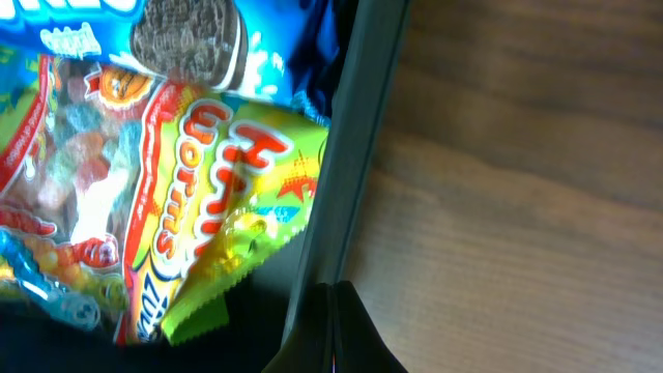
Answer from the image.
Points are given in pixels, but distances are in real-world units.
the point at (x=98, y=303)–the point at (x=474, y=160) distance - 7 in
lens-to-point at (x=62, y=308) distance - 6 in
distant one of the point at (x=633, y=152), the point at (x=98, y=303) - The point at (x=98, y=303)
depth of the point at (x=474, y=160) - 5 in
